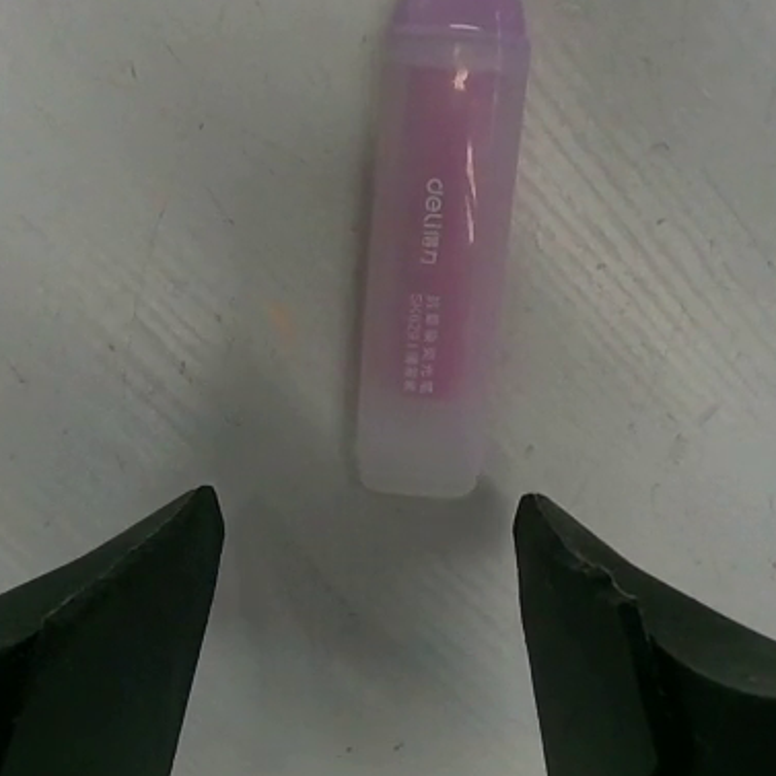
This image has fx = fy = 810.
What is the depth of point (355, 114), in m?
0.14
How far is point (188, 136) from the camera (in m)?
0.14
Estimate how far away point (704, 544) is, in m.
0.16
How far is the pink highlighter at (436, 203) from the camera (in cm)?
13.8
